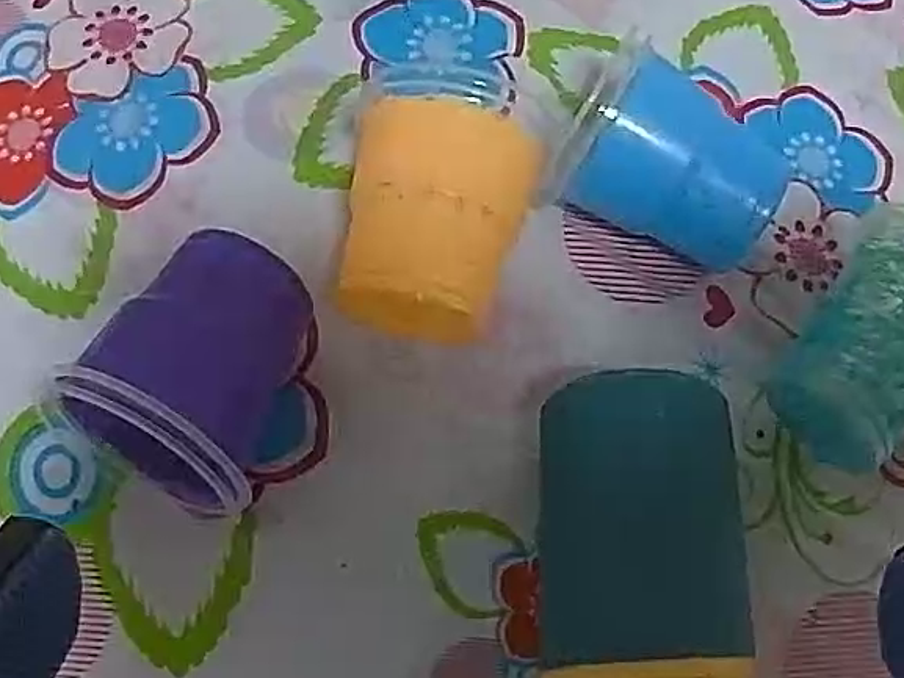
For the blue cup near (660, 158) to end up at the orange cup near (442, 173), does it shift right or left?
left
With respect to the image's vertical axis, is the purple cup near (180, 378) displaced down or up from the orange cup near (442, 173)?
down
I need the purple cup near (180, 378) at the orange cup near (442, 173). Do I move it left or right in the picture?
right
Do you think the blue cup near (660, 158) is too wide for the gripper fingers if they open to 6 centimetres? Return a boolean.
true
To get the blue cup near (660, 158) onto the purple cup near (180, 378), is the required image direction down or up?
down
